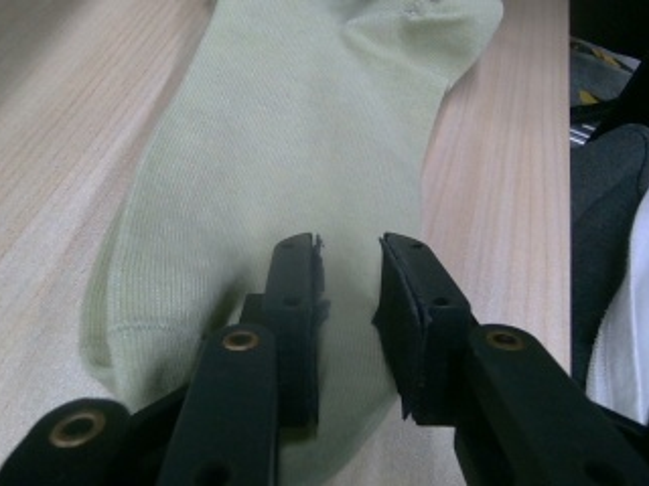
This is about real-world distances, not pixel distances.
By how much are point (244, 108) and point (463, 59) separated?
91 mm

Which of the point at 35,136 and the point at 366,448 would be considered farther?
the point at 35,136

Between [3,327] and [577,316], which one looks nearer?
[3,327]

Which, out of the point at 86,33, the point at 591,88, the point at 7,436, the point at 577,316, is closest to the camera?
the point at 7,436

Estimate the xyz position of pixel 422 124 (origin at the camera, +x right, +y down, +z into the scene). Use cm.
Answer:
(3.3, -4.0, 15.0)

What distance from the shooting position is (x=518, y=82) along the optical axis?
0.181 meters

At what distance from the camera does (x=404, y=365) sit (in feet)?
0.258

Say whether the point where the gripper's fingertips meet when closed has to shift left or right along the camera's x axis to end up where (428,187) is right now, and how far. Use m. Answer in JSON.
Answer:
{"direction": "right", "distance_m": 0.028}

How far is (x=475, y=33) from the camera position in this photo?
16.3 centimetres

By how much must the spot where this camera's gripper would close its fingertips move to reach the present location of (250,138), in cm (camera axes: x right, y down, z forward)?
(-2.5, -3.5, 0.3)

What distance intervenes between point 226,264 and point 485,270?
8.1 cm

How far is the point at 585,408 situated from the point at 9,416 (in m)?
0.103

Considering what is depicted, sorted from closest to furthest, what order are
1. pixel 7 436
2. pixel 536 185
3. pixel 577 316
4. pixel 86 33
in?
pixel 7 436 < pixel 86 33 < pixel 536 185 < pixel 577 316

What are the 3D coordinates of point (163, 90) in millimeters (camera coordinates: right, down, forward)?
(-49, -46, 131)

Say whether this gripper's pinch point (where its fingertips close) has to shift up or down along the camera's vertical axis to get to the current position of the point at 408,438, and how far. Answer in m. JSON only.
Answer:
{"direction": "down", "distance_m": 0.037}

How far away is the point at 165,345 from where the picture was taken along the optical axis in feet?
0.268

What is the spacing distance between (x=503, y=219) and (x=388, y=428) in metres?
0.083

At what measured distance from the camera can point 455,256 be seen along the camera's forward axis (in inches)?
5.29

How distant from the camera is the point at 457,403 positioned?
0.074 metres

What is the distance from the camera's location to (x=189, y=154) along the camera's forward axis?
0.341ft

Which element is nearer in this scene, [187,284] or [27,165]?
[187,284]

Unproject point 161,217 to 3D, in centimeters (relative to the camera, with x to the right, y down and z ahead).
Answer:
(-3.5, -0.5, 9.3)

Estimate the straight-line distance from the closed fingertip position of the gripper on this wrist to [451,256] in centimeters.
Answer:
3.9

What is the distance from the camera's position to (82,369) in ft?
0.280

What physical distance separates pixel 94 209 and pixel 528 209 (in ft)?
0.440

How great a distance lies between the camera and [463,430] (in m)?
0.071

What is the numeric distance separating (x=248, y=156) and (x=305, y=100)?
1.28 inches
